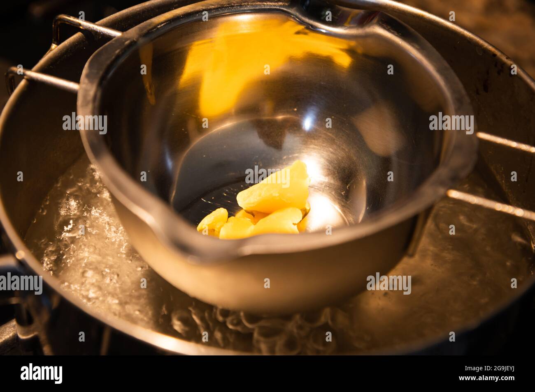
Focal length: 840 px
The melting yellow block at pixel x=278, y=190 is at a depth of 32 cm.
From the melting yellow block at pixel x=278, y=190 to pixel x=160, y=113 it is 6 cm.
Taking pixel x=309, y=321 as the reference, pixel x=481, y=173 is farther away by 6 cm.
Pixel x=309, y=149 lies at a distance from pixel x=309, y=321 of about 9 cm.
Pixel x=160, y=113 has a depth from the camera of 33 cm.
